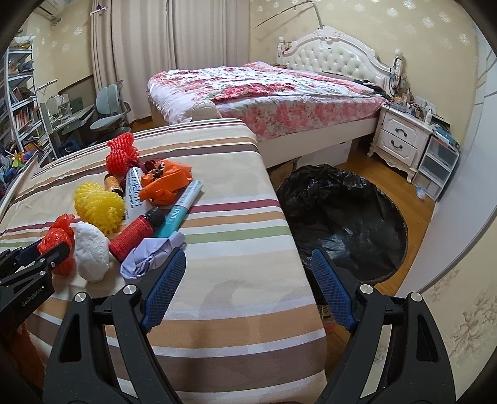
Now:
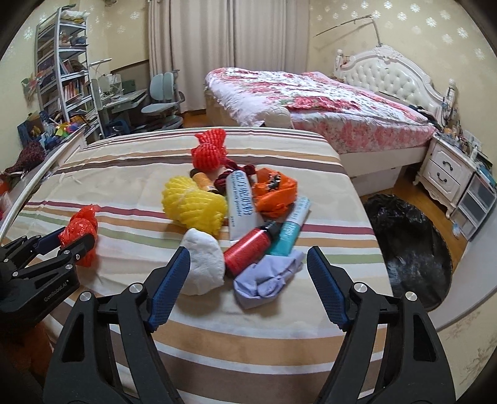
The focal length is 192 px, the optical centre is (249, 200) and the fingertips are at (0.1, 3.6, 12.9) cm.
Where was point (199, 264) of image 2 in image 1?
[85, 250]
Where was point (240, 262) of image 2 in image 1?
[124, 247]
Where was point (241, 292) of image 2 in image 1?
[124, 274]
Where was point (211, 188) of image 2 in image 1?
[114, 188]
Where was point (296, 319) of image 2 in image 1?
[177, 300]
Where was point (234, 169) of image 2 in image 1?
[133, 167]
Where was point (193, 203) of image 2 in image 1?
[91, 202]
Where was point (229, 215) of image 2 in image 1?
[125, 209]
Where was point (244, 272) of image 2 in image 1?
[127, 256]
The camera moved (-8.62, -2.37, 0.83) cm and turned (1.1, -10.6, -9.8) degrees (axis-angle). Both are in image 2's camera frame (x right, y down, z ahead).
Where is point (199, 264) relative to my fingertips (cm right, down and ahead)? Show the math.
In image 1: (85, 250)
Lens distortion: too large to triangulate
Estimated depth ≈ 13.0 cm
Right of the camera ≈ -3.6 cm
Down from the camera ≈ 4.6 cm
Offset = (right, down, depth) - fingertips = (-3.6, 4.6, 13.0) - (0.1, 3.6, 12.9) = (-3.7, 1.0, 0.1) cm
Would the fingertips close on that exact spot? maybe
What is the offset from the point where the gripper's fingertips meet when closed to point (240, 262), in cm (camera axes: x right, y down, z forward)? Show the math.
In image 1: (124, 247)
Lens distortion: too large to triangulate
Estimated depth ≈ 15.8 cm
Right of the camera ≈ -0.7 cm
Down from the camera ≈ 5.3 cm
Offset = (right, down, depth) - fingertips = (-0.7, 5.3, 15.8) - (0.1, 3.6, 12.9) = (-0.8, 1.7, 2.9) cm
Would the fingertips close on that exact spot? no
